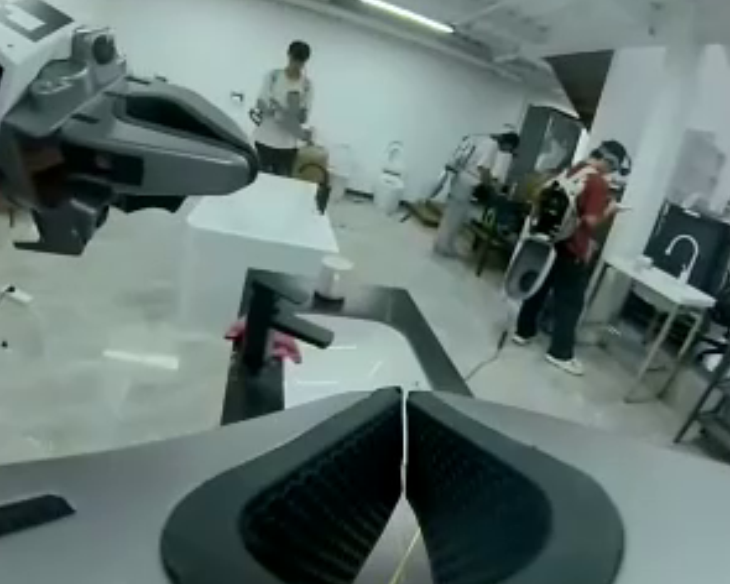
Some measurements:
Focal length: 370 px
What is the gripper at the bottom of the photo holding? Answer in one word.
Nothing
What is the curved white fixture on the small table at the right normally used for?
Dispensing water
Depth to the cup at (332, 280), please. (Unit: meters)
0.96 m.
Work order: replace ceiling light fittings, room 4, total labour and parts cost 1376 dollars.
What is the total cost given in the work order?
1376 dollars
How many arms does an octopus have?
An octopus has eight arms.
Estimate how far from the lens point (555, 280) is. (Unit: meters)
2.35 m.
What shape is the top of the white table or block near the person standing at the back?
Its top is rectangular.
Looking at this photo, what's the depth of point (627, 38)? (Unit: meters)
2.33 m.
